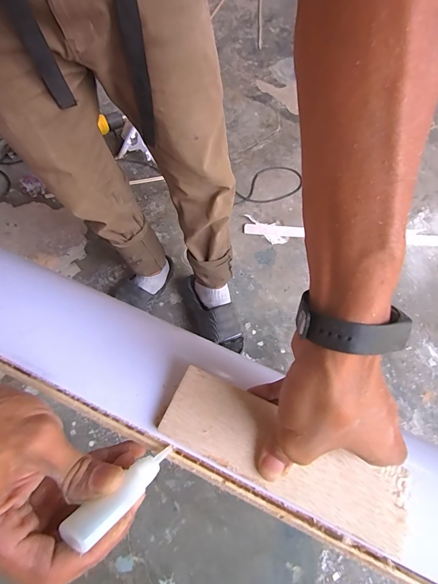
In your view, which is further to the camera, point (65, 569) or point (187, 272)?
point (187, 272)

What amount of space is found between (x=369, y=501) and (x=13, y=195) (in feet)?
4.35

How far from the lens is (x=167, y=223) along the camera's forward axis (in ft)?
3.65

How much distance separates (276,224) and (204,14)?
74.2 centimetres

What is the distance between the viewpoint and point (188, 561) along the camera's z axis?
0.69 m

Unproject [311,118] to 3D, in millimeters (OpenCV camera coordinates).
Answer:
(49, -92, 174)

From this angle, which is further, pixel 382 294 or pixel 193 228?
pixel 193 228

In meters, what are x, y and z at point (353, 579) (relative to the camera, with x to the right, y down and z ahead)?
(0.287, 0.612, 0.696)

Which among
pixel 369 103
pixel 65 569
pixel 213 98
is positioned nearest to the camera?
pixel 369 103

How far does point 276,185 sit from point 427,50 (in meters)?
1.11

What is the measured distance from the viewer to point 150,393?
0.27 m

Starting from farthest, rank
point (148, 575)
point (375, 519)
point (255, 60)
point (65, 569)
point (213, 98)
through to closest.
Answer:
point (255, 60) > point (148, 575) > point (213, 98) > point (375, 519) > point (65, 569)

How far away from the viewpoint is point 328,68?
6.21 inches

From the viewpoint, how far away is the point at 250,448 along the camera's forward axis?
238mm

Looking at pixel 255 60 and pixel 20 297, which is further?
pixel 255 60

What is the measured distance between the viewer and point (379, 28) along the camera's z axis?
0.448ft

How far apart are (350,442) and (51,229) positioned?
113.6cm

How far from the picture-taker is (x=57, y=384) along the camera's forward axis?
0.861 ft

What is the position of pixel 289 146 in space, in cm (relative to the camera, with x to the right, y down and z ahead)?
(27.7, -57.2, 128.6)

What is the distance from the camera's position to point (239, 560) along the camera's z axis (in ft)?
2.28

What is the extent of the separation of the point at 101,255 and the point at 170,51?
0.73m

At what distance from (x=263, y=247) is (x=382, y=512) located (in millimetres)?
905

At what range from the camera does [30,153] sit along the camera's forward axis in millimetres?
505
